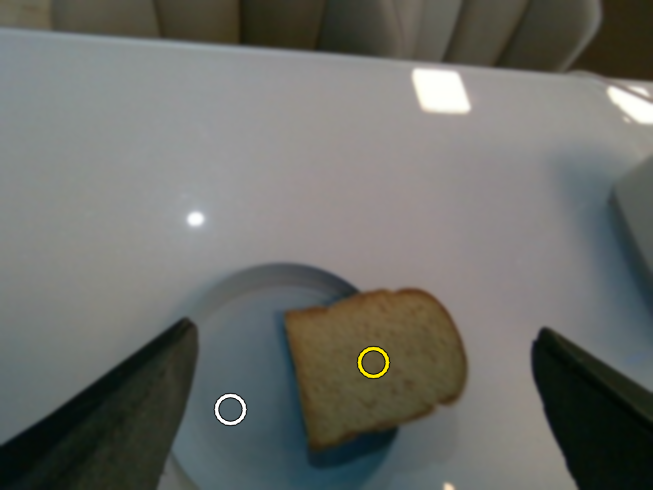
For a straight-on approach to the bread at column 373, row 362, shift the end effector 0.029 m to the right and 0.170 m down.
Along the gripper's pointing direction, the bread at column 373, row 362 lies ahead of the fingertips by 0.159 m.
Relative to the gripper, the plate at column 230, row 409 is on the left.
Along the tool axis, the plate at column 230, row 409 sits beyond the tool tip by 0.140 m.
